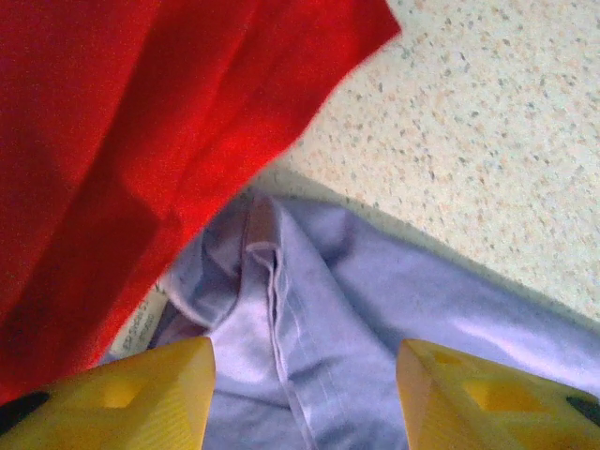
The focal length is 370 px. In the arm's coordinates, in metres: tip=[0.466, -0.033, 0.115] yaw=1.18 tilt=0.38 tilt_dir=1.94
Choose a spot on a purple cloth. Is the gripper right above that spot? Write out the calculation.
Purple cloth: pixel (305, 297)
Where the gripper would land: (264, 276)
Error right in the image ≈ 0.022 m
Error up in the image ≈ -0.019 m
Image right, in the arm's axes = (cos(yaw), sin(yaw)) = (cos(1.18), sin(1.18)) = (0.381, 0.925)
Image up, in the arm's axes = (-sin(yaw), cos(yaw)) = (-0.925, 0.381)
Move = error right · image right + error up · image up = 0.022 · (0.381, 0.925) + (-0.019) · (-0.925, 0.381) = (0.026, 0.013) m
New position = tip + move = (0.466, -0.033) + (0.026, 0.013) = (0.492, -0.020) m
Distance to move = √(0.026² + 0.013²) = 0.029 m
Lined up (within 0.02 m)? 0.029 ≥ 0.02, so no
